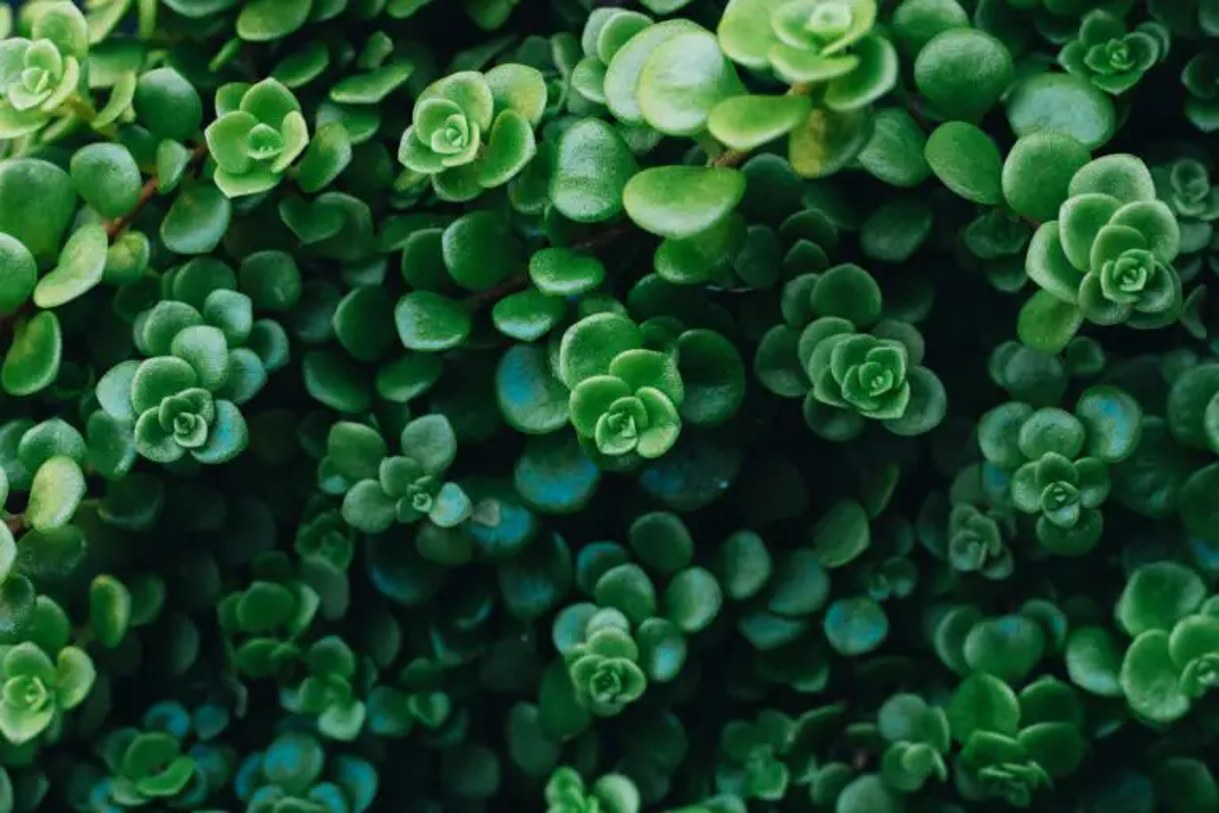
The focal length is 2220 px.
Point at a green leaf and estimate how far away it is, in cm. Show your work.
Pixel: (681, 199)
Opposite edges: (626, 205), (743, 191)
Size in pixels = √((743 - 626)² + (205 - 191)²) = 118 px
Actual size ≈ 1.4 cm
Distance = focal length · actual size / size in pixels = 2220 · 1.4 / 118 = 26.3 cm
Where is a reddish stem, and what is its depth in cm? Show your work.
Pixel: (146, 197)
Opposite edges: (107, 235), (207, 145)
Size in pixels = √((207 - 107)² + (235 - 145)²) = 135 px
Actual size ≈ 1.8 cm
Distance = focal length · actual size / size in pixels = 2220 · 1.8 / 135 = 29.6 cm
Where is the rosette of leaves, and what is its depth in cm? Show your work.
Pixel: (1103, 258)
Opposite edges: (1051, 351), (1149, 172)
Size in pixels = √((1149 - 1051)² + (351 - 172)²) = 204 px
Actual size ≈ 2.5 cm
Distance = focal length · actual size / size in pixels = 2220 · 2.5 / 204 = 27.2 cm
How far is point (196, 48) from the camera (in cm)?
32.3
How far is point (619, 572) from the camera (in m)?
0.303
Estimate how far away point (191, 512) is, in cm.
31.6
